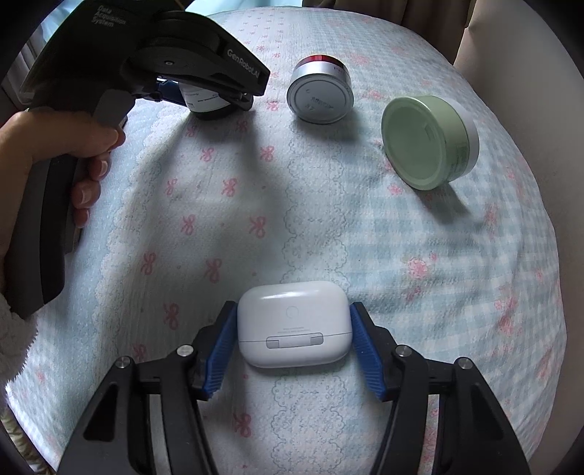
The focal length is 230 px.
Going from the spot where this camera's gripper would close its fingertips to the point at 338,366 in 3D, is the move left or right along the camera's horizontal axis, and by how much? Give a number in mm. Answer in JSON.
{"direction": "right", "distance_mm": 23}

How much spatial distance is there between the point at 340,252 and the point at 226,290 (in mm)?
70

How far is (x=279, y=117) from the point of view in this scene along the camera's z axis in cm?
16.7

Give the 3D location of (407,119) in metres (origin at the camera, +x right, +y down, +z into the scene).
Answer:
(0.076, -0.087, 0.116)

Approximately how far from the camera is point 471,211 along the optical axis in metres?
0.136

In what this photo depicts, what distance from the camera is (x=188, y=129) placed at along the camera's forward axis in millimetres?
166

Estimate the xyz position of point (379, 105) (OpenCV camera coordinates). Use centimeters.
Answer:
(8.5, -14.2, 17.3)

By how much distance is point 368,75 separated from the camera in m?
0.191

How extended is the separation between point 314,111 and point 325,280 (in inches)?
5.27

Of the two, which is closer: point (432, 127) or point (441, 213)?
point (432, 127)

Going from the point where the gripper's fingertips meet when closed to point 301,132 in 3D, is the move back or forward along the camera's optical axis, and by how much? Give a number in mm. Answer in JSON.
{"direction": "forward", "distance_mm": 32}

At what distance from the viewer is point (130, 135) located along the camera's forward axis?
0.170 meters

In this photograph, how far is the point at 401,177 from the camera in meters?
0.150

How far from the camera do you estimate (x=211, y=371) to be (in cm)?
6.8

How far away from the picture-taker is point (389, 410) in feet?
0.311

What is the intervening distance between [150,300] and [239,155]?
120mm

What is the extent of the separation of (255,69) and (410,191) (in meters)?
0.132

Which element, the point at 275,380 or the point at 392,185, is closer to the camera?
the point at 275,380

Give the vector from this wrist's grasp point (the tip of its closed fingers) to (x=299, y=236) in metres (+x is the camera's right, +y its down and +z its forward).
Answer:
(0.003, -0.045, 0.005)

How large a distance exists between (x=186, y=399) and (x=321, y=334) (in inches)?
2.64

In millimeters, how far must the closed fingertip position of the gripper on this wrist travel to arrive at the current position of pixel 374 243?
64

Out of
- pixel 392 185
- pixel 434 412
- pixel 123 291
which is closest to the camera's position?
pixel 434 412

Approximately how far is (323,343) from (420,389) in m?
0.053

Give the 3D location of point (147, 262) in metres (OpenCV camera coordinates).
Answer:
(-0.097, 0.008, 0.127)

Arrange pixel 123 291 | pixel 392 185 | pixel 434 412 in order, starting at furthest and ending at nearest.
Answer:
pixel 392 185 → pixel 123 291 → pixel 434 412

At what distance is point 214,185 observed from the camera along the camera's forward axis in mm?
146

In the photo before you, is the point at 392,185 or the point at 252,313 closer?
the point at 252,313
